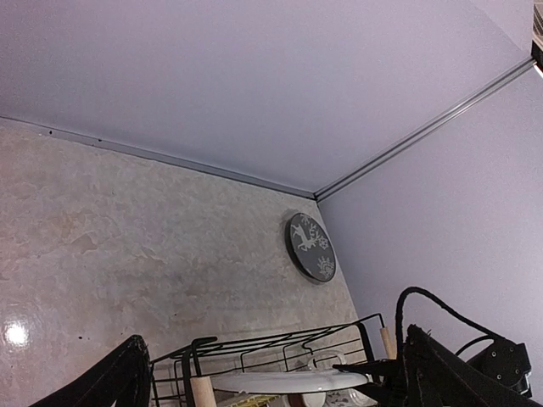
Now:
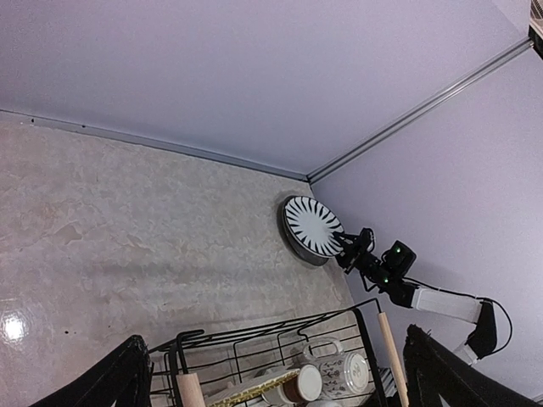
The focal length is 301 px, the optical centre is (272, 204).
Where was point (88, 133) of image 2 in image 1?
[105, 147]
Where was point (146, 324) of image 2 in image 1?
[157, 333]
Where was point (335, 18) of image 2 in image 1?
[344, 42]
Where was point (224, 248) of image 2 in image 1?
[233, 262]
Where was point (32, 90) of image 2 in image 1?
[52, 103]
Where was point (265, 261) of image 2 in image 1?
[273, 276]
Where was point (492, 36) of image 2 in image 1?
[496, 57]
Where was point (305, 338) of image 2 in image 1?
[310, 352]
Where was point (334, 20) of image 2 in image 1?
[343, 44]
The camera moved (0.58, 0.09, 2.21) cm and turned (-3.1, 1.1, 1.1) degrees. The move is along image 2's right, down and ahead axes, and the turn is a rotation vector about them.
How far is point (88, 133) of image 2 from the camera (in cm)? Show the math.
Same point in image 1: (105, 147)
Lens distortion: too large to triangulate
Depth ≈ 47.1 cm
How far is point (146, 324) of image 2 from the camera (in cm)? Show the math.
Same point in image 1: (157, 333)
Lens distortion: too large to triangulate
Depth ≈ 39.4 cm
